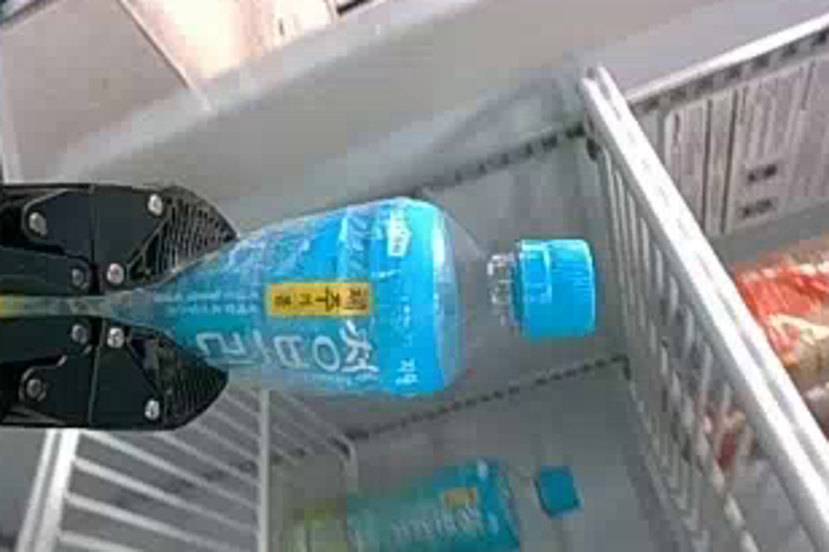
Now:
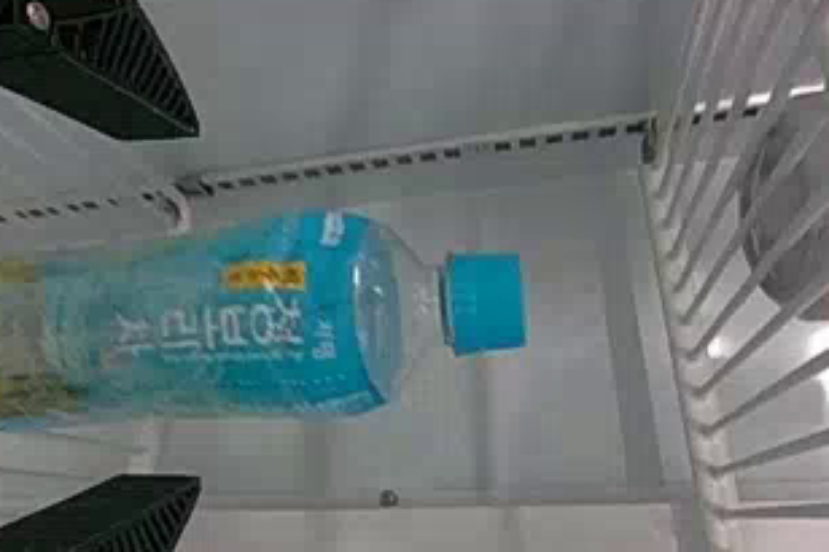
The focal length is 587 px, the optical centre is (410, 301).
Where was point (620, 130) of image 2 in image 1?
[609, 364]
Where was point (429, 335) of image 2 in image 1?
[533, 512]
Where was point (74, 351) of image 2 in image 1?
[373, 547]
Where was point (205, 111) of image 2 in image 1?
hidden
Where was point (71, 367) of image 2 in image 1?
out of view
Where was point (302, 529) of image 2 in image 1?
out of view
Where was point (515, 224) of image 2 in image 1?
[560, 427]
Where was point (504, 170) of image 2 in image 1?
[546, 395]
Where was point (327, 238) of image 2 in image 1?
[481, 476]
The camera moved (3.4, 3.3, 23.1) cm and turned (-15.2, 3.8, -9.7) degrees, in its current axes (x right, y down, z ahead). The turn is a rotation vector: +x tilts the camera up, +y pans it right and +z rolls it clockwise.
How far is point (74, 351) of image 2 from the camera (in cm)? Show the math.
Same point in image 1: (373, 547)
Lens distortion: small
Without the rotation = (373, 547) rotated by (15.2, -3.8, 9.7) degrees = (312, 368)
Parallax in x = 312 - 74 = 238 px
Pixels from centre = 312 - 410 = -98 px
Depth = (focal length * move right - pixels from centre * move ahead) / parallax = (587 * 3.4 - (-98) * 23.1) / 238 = (1995.8 - (-2263.8)) / 238 = 4259.6 / 238 = 17.9 cm
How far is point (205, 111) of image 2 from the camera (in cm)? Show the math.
Same point in image 1: hidden, so can't triangulate
Depth ~ 29.9 cm
